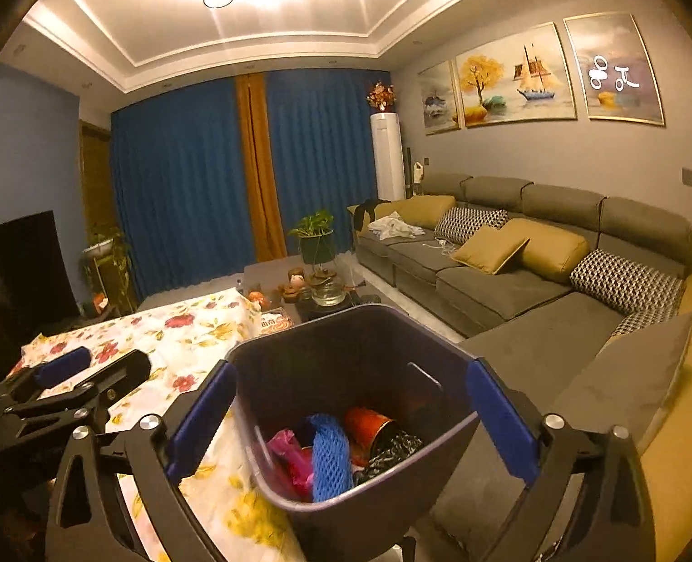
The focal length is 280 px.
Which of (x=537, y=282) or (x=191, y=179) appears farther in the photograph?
(x=191, y=179)

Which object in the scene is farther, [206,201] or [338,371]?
[206,201]

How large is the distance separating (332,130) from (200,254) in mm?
2170

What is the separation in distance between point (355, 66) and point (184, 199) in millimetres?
2656

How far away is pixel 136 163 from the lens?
2.394m

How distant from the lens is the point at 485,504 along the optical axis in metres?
0.299

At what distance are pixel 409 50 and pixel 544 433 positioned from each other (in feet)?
11.555

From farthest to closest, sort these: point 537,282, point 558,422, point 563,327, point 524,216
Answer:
point 524,216
point 537,282
point 563,327
point 558,422

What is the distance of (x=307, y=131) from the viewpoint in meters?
2.989

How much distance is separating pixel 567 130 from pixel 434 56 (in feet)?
5.735

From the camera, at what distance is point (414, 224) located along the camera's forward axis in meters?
2.608

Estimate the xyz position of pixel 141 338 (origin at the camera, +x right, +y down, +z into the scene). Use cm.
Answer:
(-42.0, 11.5, 45.7)

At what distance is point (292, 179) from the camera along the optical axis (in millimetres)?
3121

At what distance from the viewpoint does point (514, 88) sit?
4.953ft

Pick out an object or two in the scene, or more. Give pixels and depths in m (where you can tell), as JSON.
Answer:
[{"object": "blue foam net", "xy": [328, 455]}, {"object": "red can", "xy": [369, 429], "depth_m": 0.364}, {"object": "trash bin", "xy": [443, 437], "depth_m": 0.180}]

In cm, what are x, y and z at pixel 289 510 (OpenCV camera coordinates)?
(-3.6, 14.2, 12.8)

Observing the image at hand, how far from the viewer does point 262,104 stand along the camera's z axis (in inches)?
107.03

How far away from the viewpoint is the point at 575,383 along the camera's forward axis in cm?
40.9
